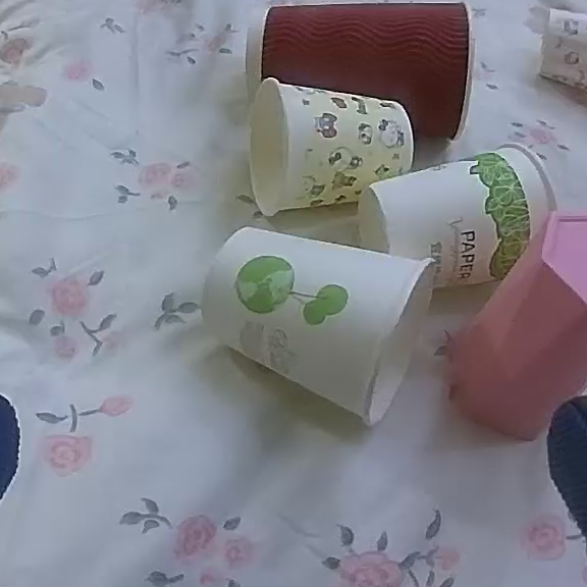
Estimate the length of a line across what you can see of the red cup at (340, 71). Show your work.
Physical span ~ 12.8 cm
Edge pixels: (248, 71), (472, 71)
Span in pixels = 472 - 248 = 224 px
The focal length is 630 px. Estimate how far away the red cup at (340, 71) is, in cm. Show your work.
Distance = focal length * physical span / span in pixels = 630 * 12.8 / 224 = 36.0 cm
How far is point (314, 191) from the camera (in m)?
0.31
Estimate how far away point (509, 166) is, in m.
0.28
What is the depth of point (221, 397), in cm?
26.1
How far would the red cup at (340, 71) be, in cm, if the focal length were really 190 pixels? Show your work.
Distance = focal length * physical span / span in pixels = 190 * 12.8 / 224 = 10.9 cm
